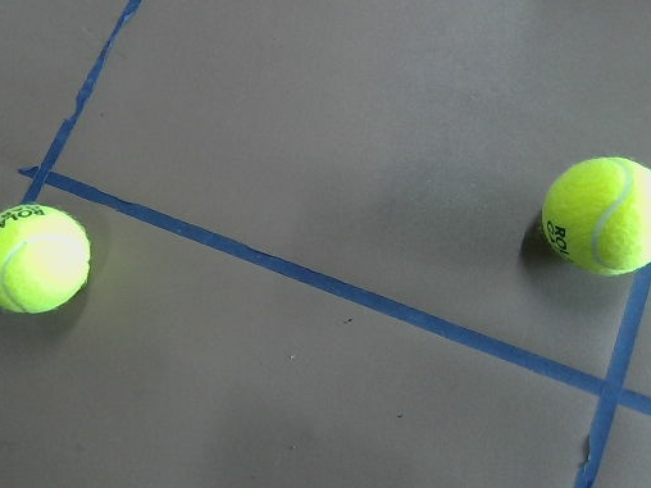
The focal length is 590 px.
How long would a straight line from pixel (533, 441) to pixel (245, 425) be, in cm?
17.3 cm
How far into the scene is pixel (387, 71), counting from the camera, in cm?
42.2 cm
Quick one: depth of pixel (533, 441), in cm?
35.8 cm
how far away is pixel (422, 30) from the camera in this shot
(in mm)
428 mm
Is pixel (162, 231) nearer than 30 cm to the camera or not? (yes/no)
No
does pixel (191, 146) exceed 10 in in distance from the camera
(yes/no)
Yes
